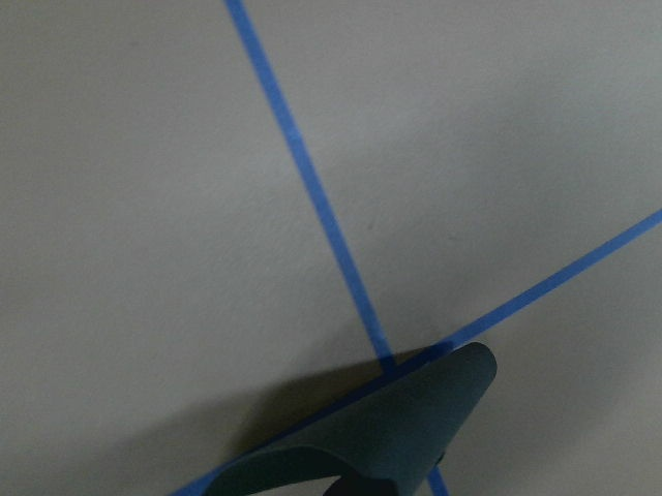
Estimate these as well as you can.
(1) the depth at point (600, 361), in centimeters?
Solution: 37.6 centimeters from the camera.
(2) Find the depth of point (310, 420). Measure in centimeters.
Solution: The depth is 29.8 centimeters.
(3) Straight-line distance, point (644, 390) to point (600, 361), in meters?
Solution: Roughly 0.057 meters in a straight line.
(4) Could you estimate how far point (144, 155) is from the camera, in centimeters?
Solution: It's roughly 26.5 centimeters from the lens.
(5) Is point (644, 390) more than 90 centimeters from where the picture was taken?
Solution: no
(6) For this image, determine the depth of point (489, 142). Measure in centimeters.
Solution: Its depth is about 34.1 centimeters.
